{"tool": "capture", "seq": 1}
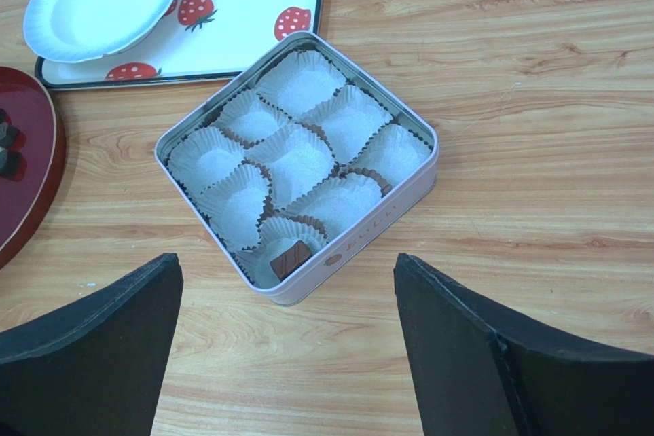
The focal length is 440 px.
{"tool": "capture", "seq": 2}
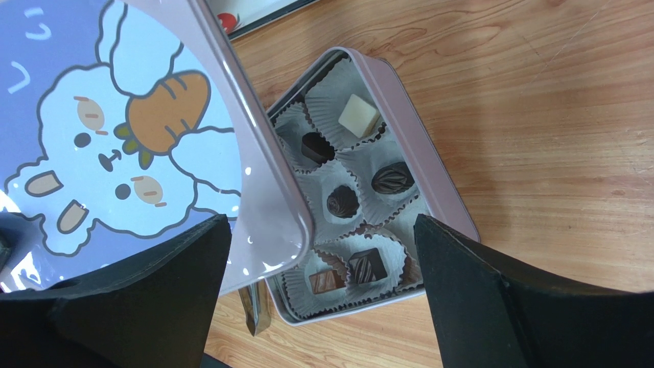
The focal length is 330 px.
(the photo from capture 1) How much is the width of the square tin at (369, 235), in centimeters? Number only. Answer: 18.9
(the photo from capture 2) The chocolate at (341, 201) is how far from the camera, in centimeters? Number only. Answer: 28.4
